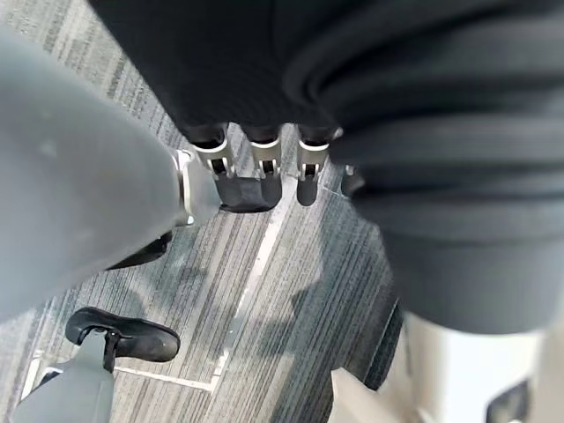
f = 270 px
**Which is nearer in depth, the surface at column 196, row 126 or the surface at column 58, row 309?**
surface at column 196, row 126

**Between the surface at column 196, row 126 and the surface at column 110, row 152, what's the distance, in meters? Leave out the unit.**
0.057

**I want to know how far the surface at column 280, row 380 is from the camera. Use meters. Leave out the unit.**
0.558

**For the surface at column 110, row 152 and the surface at column 215, row 117, which is farther from the camera?**
surface at column 110, row 152

**How far is the surface at column 70, row 342 from me, looking through this camera, in meters? Leave out the unit.**
0.502

